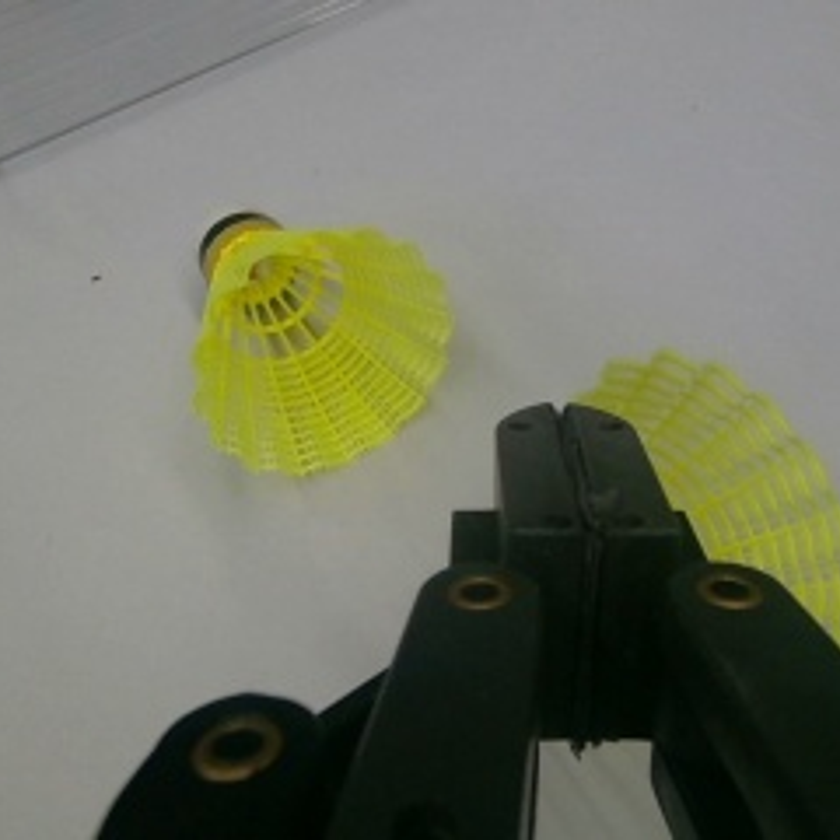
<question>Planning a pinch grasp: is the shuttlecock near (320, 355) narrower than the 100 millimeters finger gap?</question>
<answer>Yep.</answer>
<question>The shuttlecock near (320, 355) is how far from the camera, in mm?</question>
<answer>The depth at the shuttlecock near (320, 355) is 214 millimeters.</answer>
